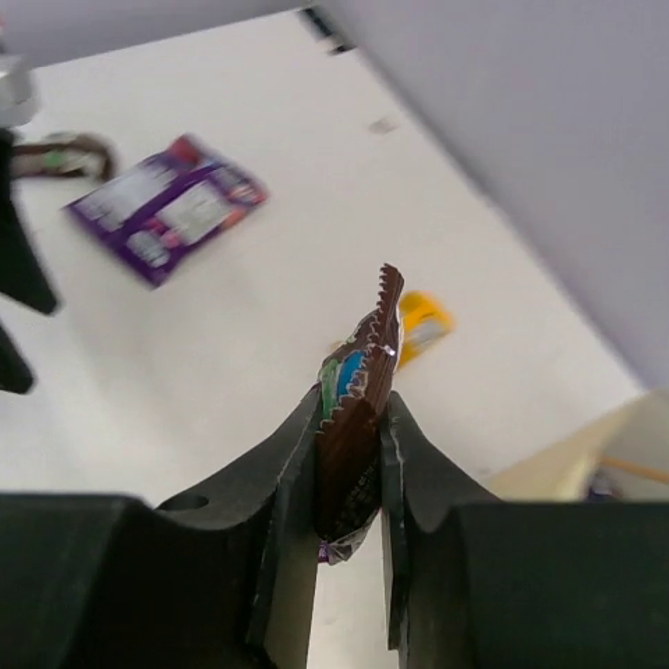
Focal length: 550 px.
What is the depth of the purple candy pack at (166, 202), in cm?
61.8
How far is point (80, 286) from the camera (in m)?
0.558
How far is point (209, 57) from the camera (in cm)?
74.5
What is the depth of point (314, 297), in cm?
59.6
